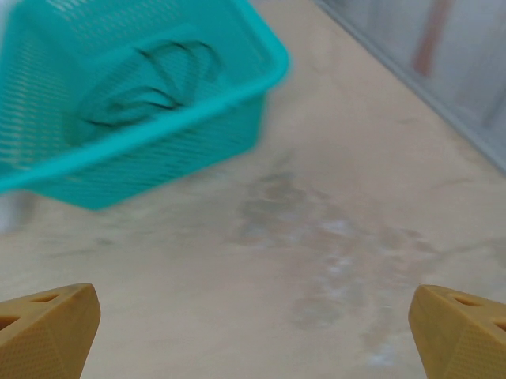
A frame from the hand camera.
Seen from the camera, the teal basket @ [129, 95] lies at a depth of 412mm.
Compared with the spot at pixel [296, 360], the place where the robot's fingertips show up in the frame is higher.
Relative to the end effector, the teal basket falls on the left.
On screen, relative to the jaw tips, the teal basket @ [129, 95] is higher.
